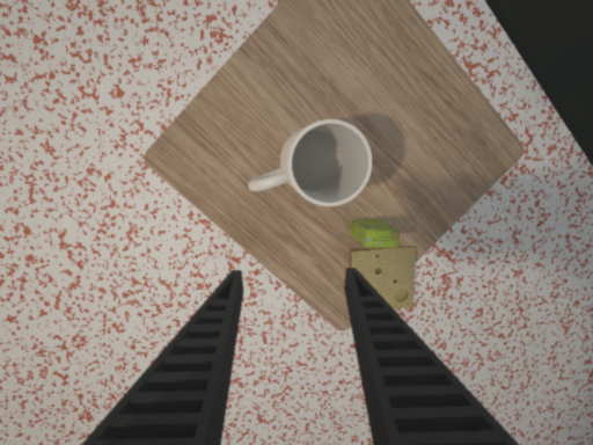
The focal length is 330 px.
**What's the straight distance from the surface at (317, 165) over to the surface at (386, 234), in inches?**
4 inches

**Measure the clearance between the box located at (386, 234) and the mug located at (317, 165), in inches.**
2 inches

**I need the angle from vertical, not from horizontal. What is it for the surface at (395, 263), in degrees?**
90°

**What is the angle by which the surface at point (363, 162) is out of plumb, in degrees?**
1°

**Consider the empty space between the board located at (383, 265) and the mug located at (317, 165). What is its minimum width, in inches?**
3 inches

